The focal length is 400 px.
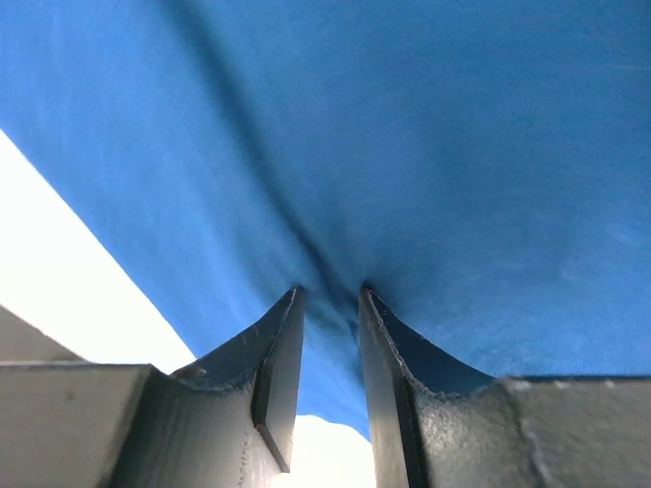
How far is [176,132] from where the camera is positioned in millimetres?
124

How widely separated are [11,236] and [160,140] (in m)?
0.119

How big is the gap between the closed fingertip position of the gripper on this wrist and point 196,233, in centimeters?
5.6

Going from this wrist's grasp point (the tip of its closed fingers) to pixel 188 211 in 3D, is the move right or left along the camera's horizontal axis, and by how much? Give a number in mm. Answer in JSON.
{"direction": "left", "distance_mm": 52}

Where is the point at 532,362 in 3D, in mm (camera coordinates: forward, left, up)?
(143, -71, -40)

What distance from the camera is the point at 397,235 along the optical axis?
126 millimetres

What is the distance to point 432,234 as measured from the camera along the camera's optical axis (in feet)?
0.400

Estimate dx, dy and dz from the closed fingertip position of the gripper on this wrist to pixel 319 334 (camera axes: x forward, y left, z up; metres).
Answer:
(0.018, 0.004, -0.017)

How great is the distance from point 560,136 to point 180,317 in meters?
0.176

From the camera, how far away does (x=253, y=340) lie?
0.094 metres

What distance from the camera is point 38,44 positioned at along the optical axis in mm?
114

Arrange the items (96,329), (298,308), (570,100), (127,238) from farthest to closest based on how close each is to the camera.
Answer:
1. (96,329)
2. (127,238)
3. (298,308)
4. (570,100)

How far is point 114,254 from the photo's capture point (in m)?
0.177

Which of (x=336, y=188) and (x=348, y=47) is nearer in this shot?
(x=348, y=47)

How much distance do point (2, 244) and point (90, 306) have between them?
5.0 centimetres

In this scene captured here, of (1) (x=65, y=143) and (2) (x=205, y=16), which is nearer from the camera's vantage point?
(2) (x=205, y=16)

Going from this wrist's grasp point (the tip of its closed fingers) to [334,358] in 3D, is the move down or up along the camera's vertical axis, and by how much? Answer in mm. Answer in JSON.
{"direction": "down", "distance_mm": 29}

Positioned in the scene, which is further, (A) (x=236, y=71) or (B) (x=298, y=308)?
(B) (x=298, y=308)

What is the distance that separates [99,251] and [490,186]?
0.165 m

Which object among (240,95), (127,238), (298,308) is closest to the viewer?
(240,95)

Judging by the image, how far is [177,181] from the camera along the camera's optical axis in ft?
0.451

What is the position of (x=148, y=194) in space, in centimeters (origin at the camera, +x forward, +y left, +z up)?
(14.6, 6.8, 2.0)

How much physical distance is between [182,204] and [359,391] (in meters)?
0.114

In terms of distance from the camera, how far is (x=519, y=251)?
0.118 metres

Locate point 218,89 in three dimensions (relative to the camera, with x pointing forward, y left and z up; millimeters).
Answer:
(110, 32, 44)

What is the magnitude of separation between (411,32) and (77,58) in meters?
0.095

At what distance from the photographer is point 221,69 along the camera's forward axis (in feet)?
0.348
